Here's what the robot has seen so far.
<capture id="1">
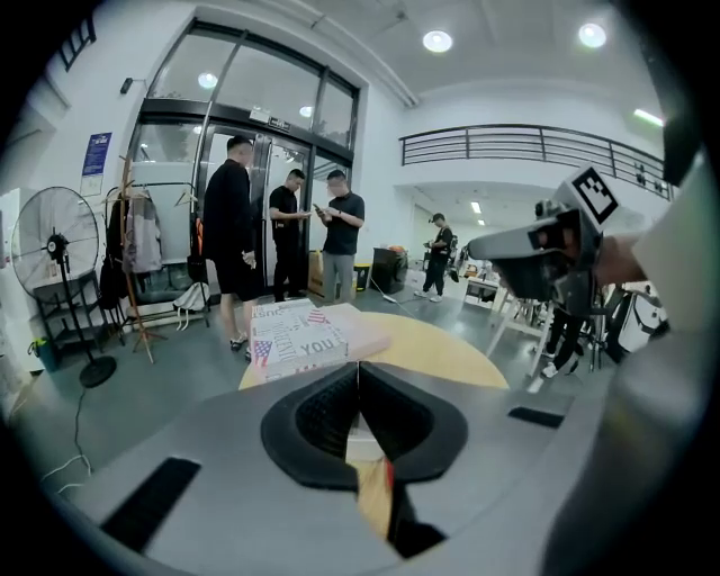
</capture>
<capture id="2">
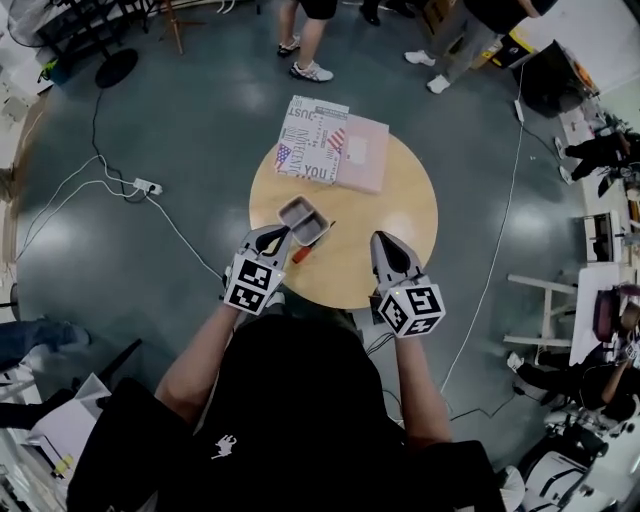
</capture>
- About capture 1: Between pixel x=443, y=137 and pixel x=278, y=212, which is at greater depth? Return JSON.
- {"value": "pixel x=443, y=137"}
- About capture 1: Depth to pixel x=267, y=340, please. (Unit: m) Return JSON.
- {"value_m": 0.3}
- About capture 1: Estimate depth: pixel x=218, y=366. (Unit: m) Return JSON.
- {"value_m": 1.0}
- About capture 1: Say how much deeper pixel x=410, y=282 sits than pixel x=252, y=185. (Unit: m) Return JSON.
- {"value_m": 2.0}
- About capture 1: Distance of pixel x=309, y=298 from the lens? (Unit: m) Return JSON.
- {"value_m": 2.5}
